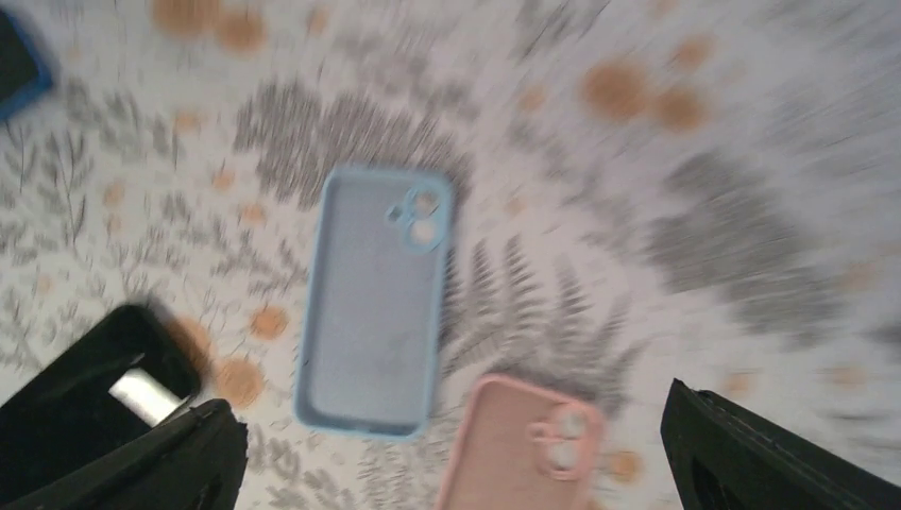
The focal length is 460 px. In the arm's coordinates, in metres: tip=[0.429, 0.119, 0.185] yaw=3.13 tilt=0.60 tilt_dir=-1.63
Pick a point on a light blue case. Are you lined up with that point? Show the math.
Light blue case: pixel (364, 387)
Spot straight below the gripper: (455, 364)
Error right in the picture ≈ -0.053 m
Error up in the picture ≈ -0.013 m
Picture right, in the arm's axes = (cos(yaw), sin(yaw)) = (cos(3.13), sin(3.13)) = (-1.000, 0.012)
Picture up, in the arm's axes = (-sin(yaw), cos(yaw)) = (-0.012, -1.000)
Move = error right · picture right + error up · picture up = -0.053 · (-1.000, 0.012) + (-0.013) · (-0.012, -1.000) = (0.053, 0.012) m
New position = tip + move = (0.429, 0.119) + (0.053, 0.012) = (0.482, 0.131) m
Length of the move = √(0.053² + 0.012²) = 0.054 m
Lined up (within 0.02 m)? 0.054 ≥ 0.02, so no
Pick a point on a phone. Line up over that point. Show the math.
Phone: pixel (120, 381)
Spot straight below the gripper: (455, 364)
Error right in the picture ≈ -0.193 m
Error up in the picture ≈ -0.009 m
Picture right, in the arm's axes = (cos(yaw), sin(yaw)) = (cos(3.13), sin(3.13)) = (-1.000, 0.012)
Picture up, in the arm's axes = (-sin(yaw), cos(yaw)) = (-0.012, -1.000)
Move = error right · picture right + error up · picture up = -0.193 · (-1.000, 0.012) + (-0.009) · (-0.012, -1.000) = (0.193, 0.007) m
New position = tip + move = (0.429, 0.119) + (0.193, 0.007) = (0.622, 0.126) m
Length of the move = √(0.193² + 0.007²) = 0.193 m
Lined up to begin with (within 0.02 m)? 0.193 ≥ 0.02, so no
